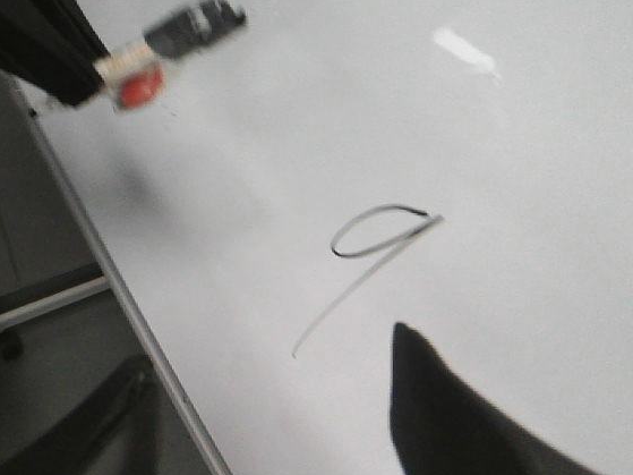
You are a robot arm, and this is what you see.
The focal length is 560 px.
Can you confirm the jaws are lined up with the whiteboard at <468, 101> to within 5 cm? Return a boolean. false
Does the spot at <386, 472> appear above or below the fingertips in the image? In the image, the spot at <386, 472> is below the fingertips.
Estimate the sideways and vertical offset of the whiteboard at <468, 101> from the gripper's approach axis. Go 11.5 cm to the right and 3.0 cm up.
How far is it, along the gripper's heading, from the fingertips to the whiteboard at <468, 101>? About 24.5 cm along the axis.
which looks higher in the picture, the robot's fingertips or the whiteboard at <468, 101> The whiteboard at <468, 101> is higher in the picture.
